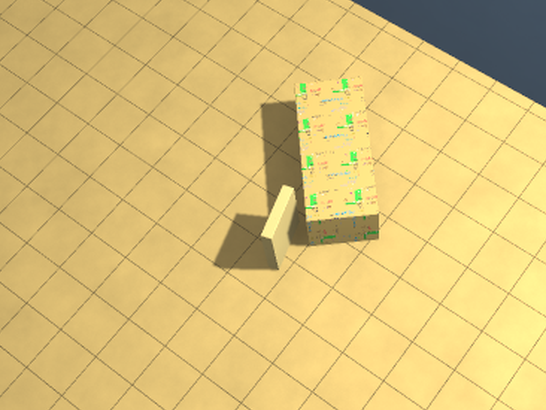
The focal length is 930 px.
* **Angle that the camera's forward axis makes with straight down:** 28 deg
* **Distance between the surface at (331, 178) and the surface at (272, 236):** 11.1 cm
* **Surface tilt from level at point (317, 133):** 0 deg
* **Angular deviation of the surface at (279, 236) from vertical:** 1 deg
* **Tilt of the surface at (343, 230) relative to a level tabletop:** 90 deg
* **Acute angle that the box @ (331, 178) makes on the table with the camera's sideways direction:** 86 deg
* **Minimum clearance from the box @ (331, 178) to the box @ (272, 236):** 1.1 cm
